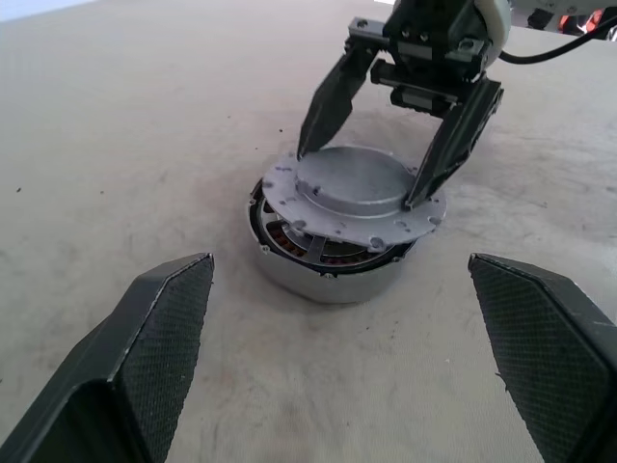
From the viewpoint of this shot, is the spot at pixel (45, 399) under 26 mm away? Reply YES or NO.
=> NO
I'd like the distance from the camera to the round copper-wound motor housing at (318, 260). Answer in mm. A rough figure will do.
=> 177 mm
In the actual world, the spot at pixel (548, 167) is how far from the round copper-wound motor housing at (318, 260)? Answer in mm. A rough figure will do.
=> 237 mm
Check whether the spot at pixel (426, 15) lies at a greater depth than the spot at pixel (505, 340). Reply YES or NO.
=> YES
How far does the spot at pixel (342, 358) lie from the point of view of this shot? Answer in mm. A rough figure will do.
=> 179 mm
